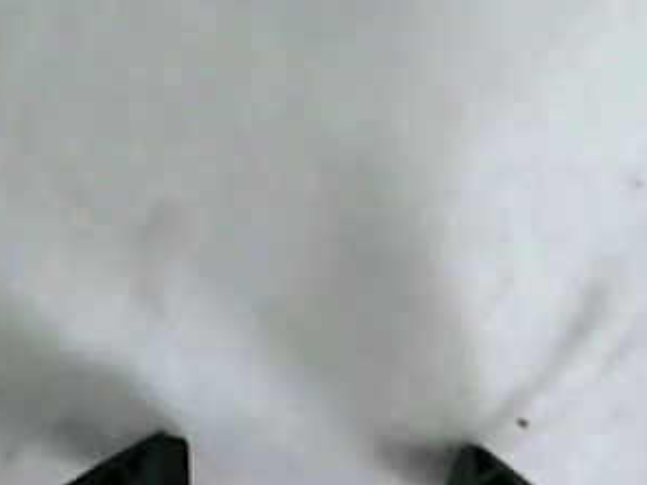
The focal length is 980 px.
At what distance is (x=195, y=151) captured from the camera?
0.329 feet

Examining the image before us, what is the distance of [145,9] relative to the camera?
0.092 meters

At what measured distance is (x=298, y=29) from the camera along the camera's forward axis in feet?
0.311

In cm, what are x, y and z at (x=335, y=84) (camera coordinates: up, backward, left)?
(1.5, -9.8, -0.1)

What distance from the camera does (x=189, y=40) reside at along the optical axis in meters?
0.094

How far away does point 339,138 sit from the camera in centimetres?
10.1

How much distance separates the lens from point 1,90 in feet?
0.312

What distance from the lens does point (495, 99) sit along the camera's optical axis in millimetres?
100

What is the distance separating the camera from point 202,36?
3.71 inches

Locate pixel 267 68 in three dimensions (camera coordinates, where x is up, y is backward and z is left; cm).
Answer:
(1.7, -9.7, 0.5)

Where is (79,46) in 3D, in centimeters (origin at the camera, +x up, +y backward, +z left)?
(1.8, -9.4, 2.3)

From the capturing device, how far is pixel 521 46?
9.8 centimetres
